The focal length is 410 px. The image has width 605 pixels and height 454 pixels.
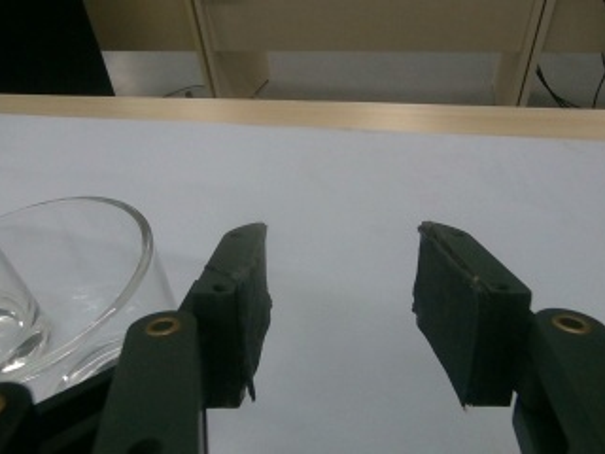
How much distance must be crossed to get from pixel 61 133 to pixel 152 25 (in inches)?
59.26

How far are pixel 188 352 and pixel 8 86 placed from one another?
1.41 meters

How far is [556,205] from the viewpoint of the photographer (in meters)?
0.25

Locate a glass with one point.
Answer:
[27,284]

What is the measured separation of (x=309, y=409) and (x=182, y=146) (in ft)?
0.83

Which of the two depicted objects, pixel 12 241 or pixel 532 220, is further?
pixel 532 220

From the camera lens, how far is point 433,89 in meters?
2.00

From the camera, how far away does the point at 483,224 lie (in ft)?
0.79

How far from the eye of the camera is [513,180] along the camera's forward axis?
0.27 metres

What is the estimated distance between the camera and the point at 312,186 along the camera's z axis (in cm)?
28.4

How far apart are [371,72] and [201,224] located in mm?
2167

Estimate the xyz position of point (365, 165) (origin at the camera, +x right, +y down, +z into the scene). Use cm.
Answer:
(4.6, -4.5, 29.9)

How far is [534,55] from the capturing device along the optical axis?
1.36m

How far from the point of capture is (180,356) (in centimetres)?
6.2

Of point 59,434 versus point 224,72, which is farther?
point 224,72

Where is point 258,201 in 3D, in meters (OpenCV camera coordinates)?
(-0.030, -0.017, 0.277)

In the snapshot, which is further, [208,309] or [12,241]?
[12,241]

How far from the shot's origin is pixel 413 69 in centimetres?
221.2
